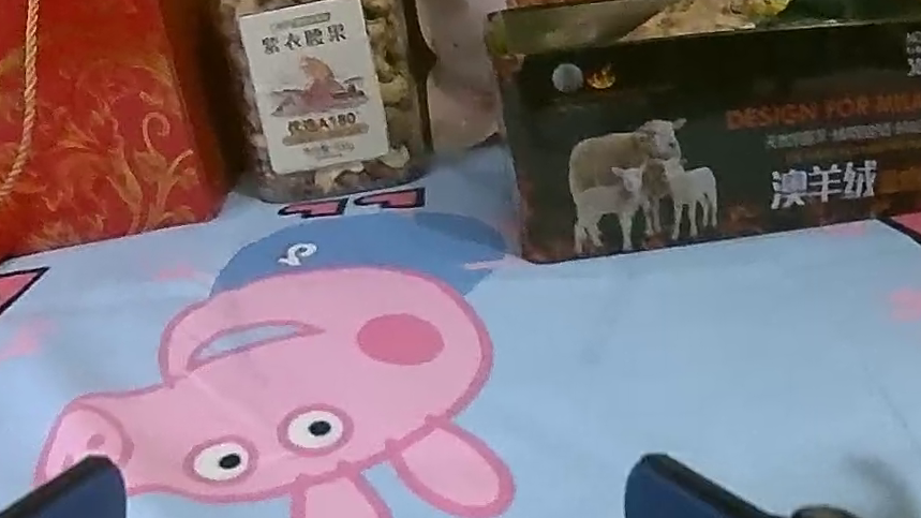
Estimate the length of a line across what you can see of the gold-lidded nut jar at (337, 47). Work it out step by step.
Physical size ≈ 9.2 cm
Edge pixels: (232, 69), (406, 34)
Apparent size = √((406 − 232)² + (69 − 34)²) = 177 px
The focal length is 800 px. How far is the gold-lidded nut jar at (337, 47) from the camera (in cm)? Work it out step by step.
Depth = focal length × physical size / apparent size = 800 × 9.2 / 177 = 41.6 cm
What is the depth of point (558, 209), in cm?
30.2
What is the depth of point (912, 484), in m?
0.17
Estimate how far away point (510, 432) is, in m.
0.23
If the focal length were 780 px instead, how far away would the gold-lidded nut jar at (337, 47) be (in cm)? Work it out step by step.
Depth = focal length × physical size / apparent size = 780 × 9.2 / 177 = 40.5 cm
